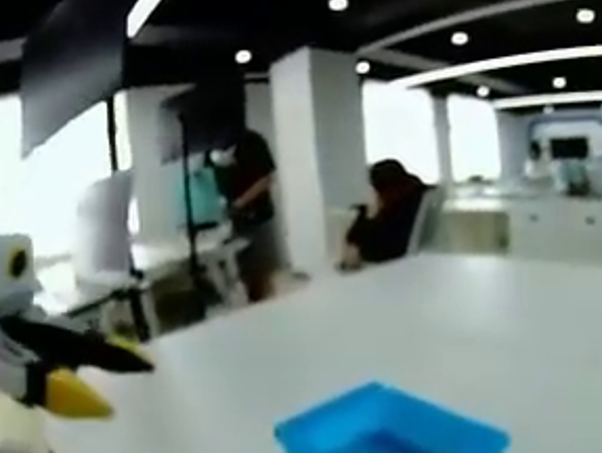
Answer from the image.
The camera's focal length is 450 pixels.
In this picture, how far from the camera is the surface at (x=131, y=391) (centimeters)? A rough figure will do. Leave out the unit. 62
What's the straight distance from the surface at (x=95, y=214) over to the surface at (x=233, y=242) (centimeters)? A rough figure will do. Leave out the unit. 152
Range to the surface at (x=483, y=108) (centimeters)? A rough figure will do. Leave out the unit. 494
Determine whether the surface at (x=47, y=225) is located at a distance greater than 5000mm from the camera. no
